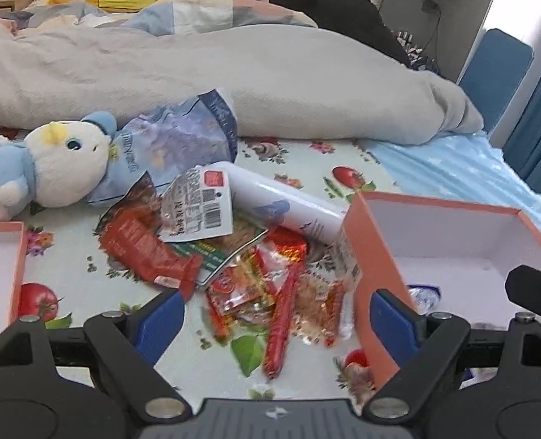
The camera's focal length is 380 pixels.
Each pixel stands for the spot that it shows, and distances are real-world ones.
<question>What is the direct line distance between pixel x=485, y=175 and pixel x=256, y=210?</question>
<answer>approx. 70.2 cm</answer>
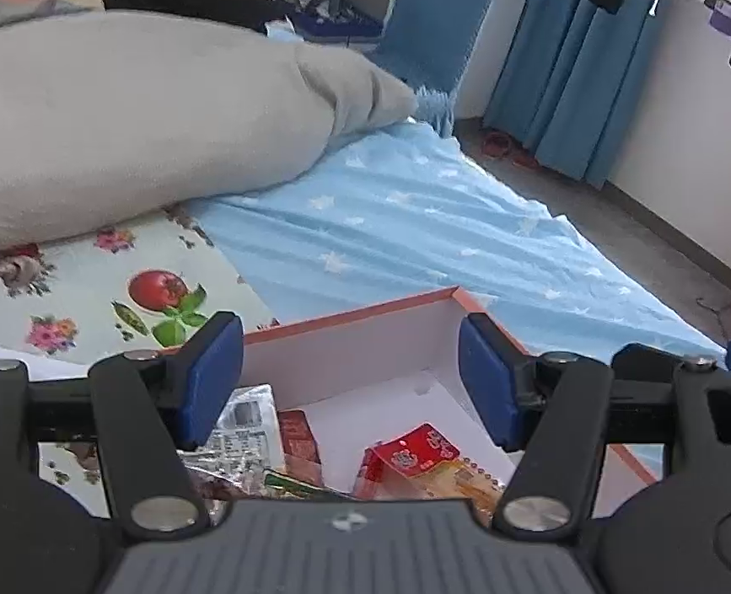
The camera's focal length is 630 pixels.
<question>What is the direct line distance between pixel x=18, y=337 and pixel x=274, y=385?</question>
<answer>approx. 26.9 cm</answer>
